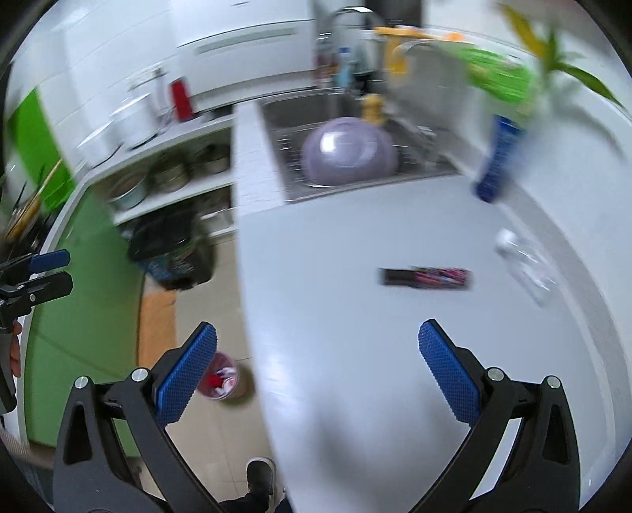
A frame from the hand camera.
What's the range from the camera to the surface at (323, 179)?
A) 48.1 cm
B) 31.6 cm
A) 48.1 cm
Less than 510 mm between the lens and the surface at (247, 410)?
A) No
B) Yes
A) No
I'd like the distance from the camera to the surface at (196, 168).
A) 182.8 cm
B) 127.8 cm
B) 127.8 cm
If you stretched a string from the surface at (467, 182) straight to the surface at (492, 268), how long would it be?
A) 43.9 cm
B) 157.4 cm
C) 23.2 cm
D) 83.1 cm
C) 23.2 cm
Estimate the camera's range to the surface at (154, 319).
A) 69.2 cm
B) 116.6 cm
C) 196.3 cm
B) 116.6 cm
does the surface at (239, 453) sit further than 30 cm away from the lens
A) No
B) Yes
B) Yes
